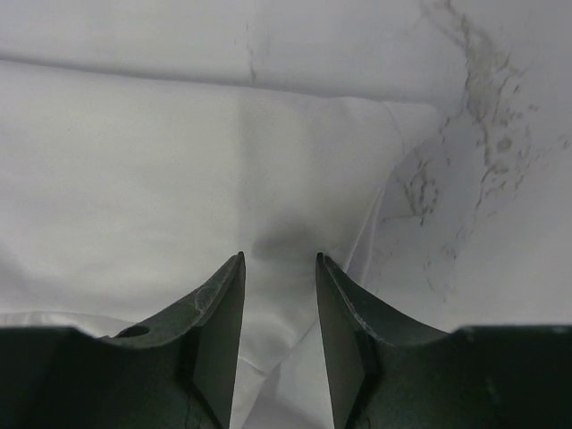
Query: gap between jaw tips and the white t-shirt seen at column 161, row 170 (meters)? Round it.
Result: 0.07
